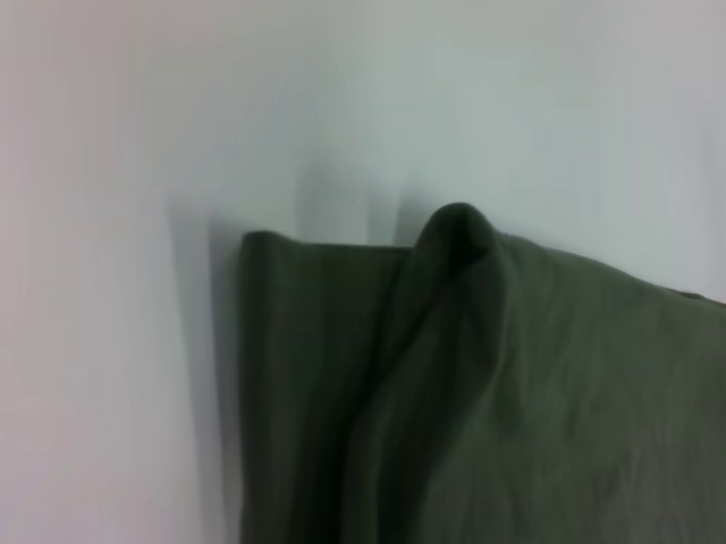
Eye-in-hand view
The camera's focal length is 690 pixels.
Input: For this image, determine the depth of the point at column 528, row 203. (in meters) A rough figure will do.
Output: 0.29m
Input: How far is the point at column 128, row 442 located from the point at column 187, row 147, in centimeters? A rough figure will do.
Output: 7cm
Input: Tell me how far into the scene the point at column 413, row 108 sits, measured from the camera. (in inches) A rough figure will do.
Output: 10in
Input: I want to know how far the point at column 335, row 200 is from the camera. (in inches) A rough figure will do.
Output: 8in
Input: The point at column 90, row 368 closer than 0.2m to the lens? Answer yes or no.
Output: Yes
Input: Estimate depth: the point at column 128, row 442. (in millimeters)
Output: 151mm
